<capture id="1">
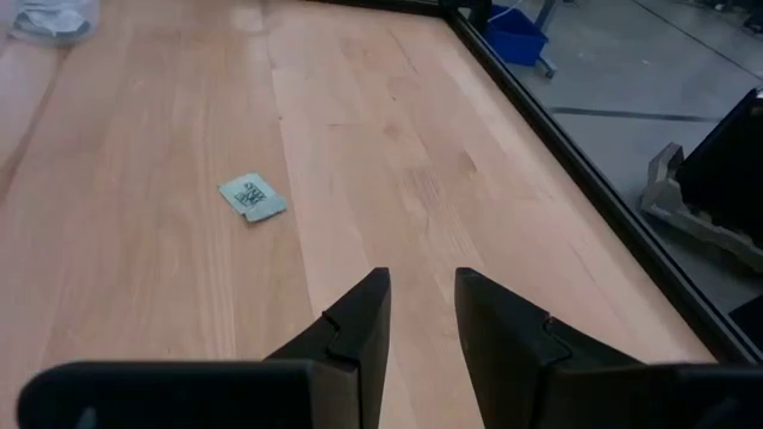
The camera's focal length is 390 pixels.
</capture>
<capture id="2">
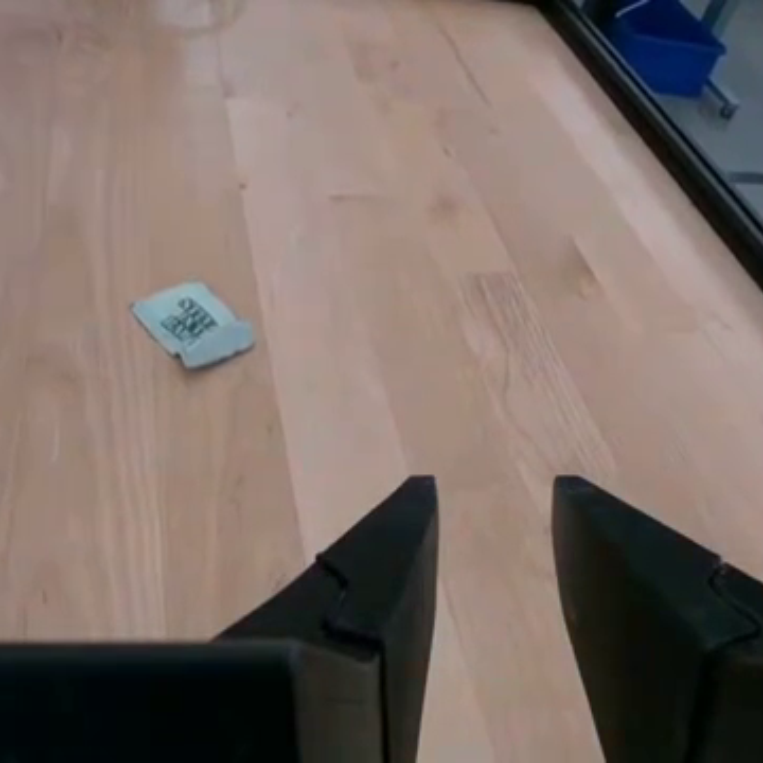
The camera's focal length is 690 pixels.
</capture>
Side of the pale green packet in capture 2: left.
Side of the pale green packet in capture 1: left.
